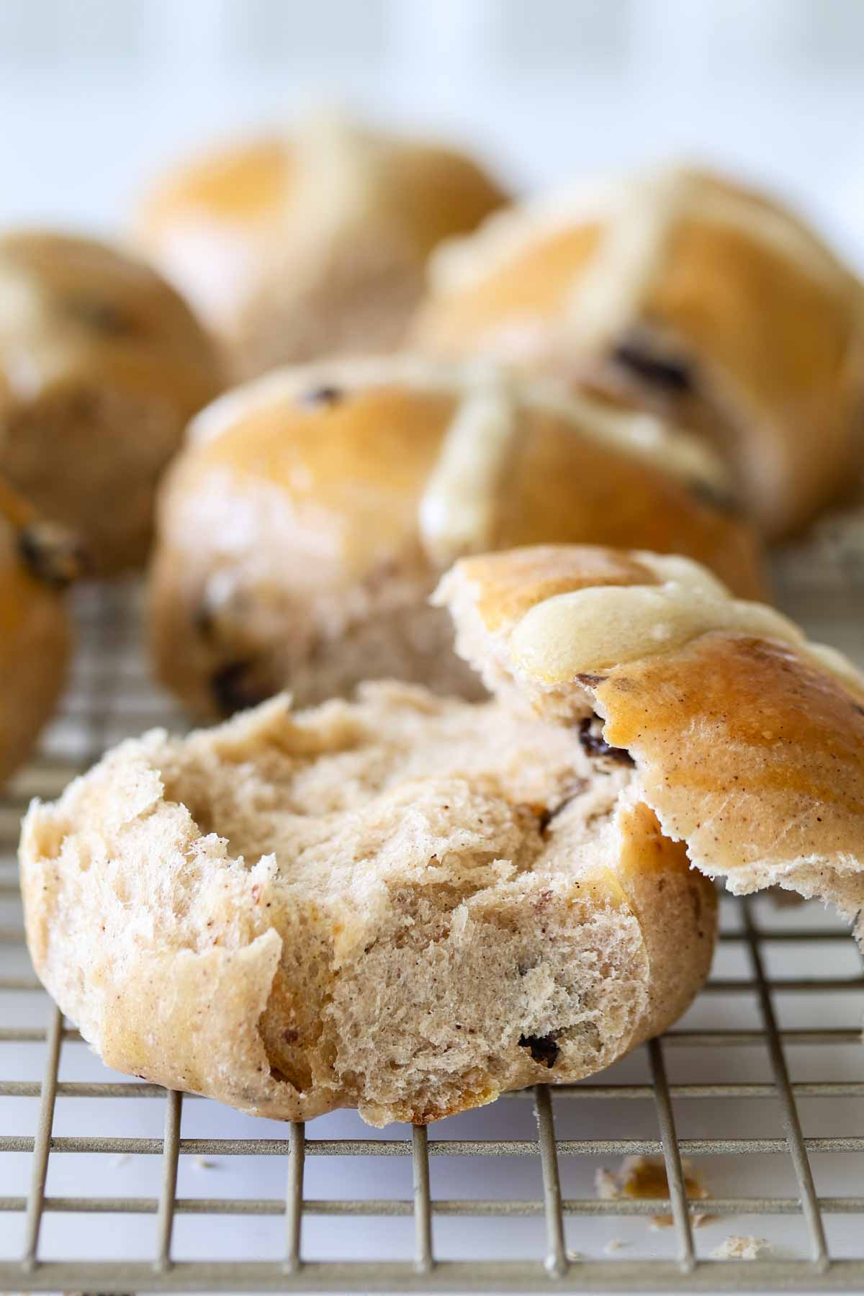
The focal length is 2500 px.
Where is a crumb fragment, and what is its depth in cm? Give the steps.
Location: (649, 1186)
Opposite edges: (596, 1174), (706, 1199)
Size in pixels = √((706 − 596)² + (1199 − 1174)²) = 113 px
Actual size ≈ 1.2 cm
Distance = focal length × actual size ÷ size in pixels = 2500 × 1.2 ÷ 113 = 26.5 cm
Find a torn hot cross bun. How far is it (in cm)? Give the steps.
Location: (363, 906)
Opposite edges: (26, 906), (716, 906)
Size in pixels = 716 − 26 = 690 px
Actual size ≈ 7.5 cm
Distance = focal length × actual size ÷ size in pixels = 2500 × 7.5 ÷ 690 = 27.2 cm
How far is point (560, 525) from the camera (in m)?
0.344
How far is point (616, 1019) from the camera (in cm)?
27.1
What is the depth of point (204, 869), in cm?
27.1
